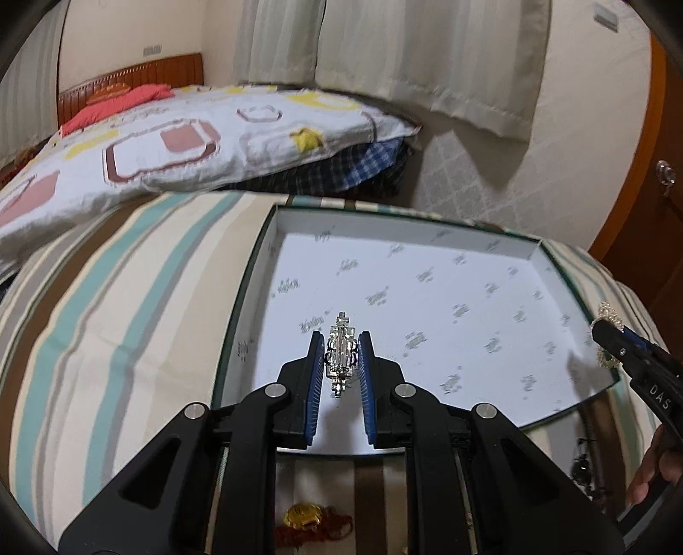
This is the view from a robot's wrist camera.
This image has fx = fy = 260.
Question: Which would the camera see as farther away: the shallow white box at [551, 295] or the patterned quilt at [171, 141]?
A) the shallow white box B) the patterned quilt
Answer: B

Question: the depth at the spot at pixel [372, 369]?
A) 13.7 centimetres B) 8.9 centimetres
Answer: B

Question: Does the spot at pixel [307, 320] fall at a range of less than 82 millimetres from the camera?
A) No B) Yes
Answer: A

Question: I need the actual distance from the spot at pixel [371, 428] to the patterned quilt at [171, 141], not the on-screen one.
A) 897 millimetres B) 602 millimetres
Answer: B

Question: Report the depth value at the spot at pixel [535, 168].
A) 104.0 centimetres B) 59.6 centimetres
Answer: B

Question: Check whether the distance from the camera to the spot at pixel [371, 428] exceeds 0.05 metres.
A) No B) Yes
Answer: B

